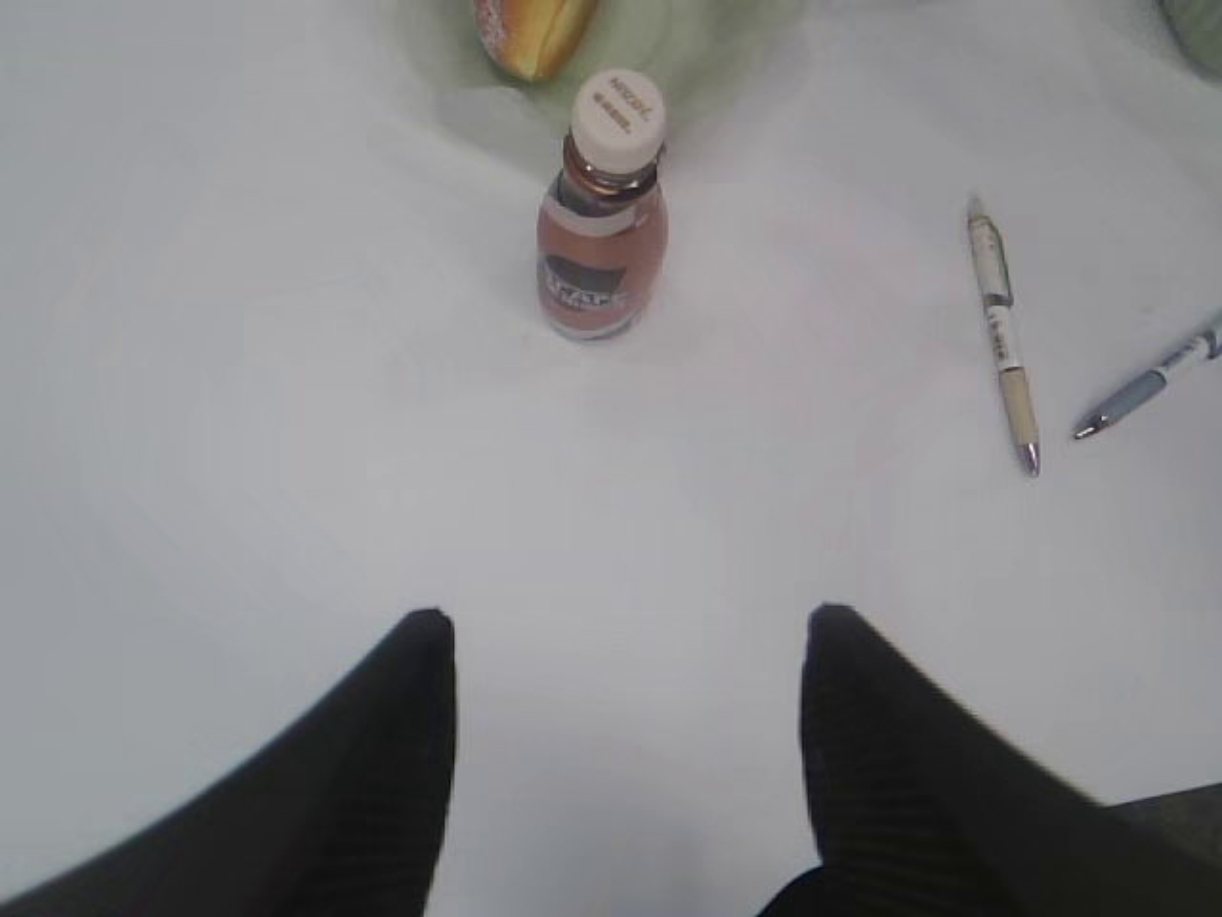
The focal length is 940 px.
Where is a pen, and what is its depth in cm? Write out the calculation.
Pixel: (986, 239)
Opposite edges: (976, 196), (1032, 474)
Size in the image = sqrt((1032 - 976)^2 + (474 - 196)^2) = 284 px
Actual size ≈ 15.1 cm
Depth = focal length * actual size / size in the image = 940 * 15.1 / 284 = 50.0 cm
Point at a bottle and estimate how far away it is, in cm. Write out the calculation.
Pixel: (604, 209)
Opposite edges: (543, 204), (663, 204)
Size in the image = 663 - 543 = 120 px
Actual size ≈ 4.9 cm
Depth = focal length * actual size / size in the image = 940 * 4.9 / 120 = 38.4 cm
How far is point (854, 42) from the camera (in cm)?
52.4
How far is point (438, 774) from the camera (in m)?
0.109
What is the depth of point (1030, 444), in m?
0.469
